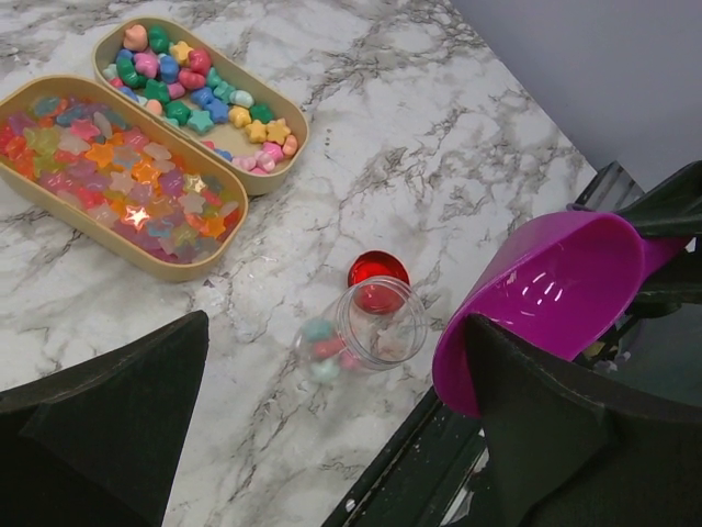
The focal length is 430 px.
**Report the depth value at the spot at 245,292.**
Depth: 38.0 centimeters.

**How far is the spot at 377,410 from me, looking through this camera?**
It's 39.2 centimeters away.

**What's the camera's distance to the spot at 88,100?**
34.9 centimeters or so.

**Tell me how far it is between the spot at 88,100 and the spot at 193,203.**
roughly 11.8 centimeters

